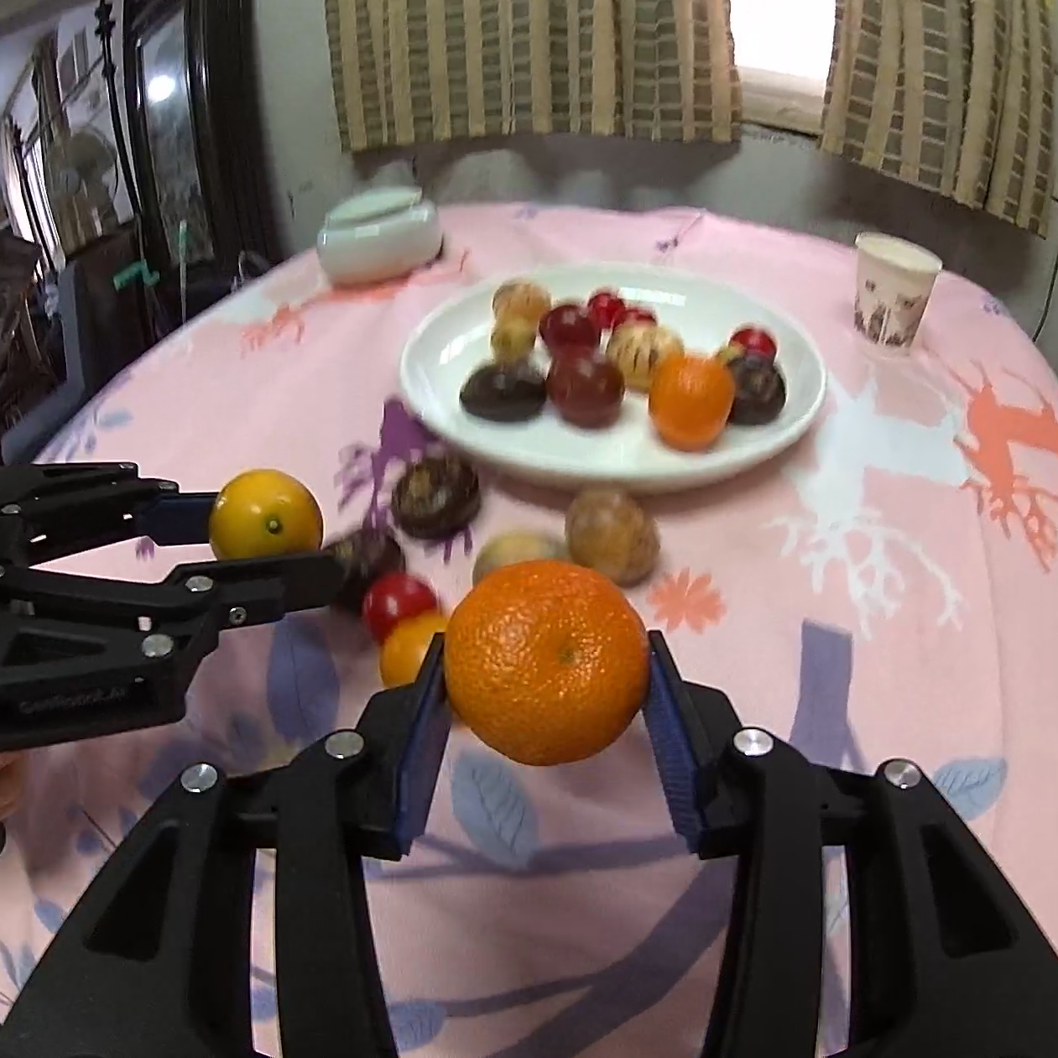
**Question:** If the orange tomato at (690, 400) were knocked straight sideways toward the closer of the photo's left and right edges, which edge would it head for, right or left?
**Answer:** Right

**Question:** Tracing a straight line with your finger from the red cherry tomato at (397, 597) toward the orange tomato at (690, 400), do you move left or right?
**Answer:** Right

